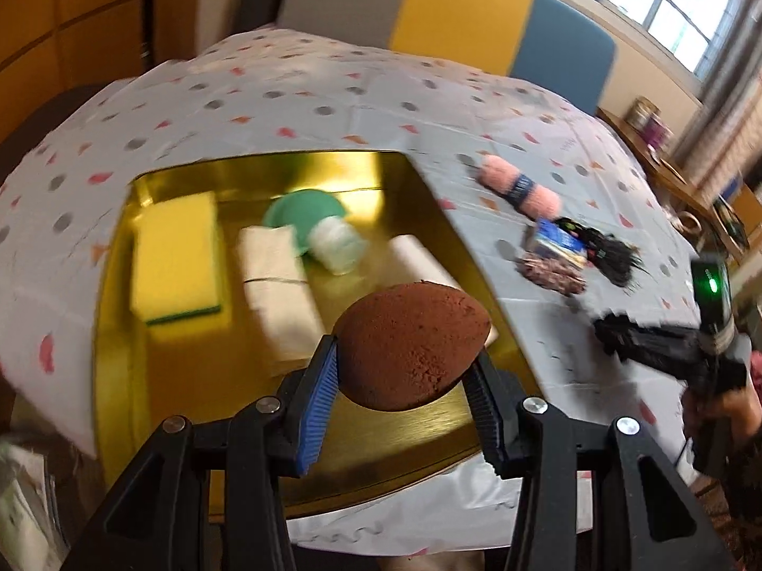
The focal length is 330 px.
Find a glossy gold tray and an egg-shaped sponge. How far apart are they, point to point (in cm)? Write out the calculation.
Glossy gold tray: pixel (159, 379), depth ≈ 17.5 cm
Egg-shaped sponge: pixel (409, 347), depth ≈ 10.2 cm
Offset across the image ≈ 18.5 cm
Depth offset = 17.5 − 10.2 = 7.3 cm
Distance = √(offset across the image² + depth offset²) = √(18.5² + 7.3²) = 19.9 cm
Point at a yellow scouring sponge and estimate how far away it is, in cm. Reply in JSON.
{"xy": [176, 250], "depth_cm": 20.8}
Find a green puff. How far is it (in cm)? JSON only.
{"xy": [305, 213], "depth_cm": 25.6}
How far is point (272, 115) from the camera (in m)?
0.410
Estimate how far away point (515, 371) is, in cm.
20.9
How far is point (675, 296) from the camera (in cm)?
42.4
